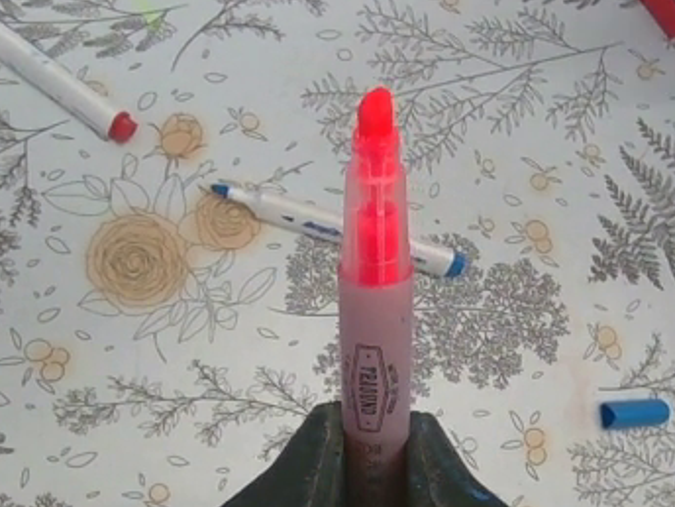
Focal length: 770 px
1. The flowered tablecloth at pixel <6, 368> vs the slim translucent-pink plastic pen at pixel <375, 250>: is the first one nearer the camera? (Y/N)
N
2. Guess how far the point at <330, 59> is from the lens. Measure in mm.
That's 355 mm.
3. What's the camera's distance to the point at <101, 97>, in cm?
Roughly 32.0 cm from the viewpoint.
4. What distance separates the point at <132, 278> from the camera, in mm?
Depth: 315 mm.
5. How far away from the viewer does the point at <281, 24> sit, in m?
It's about 0.354 m away.
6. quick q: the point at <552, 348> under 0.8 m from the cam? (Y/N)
Y
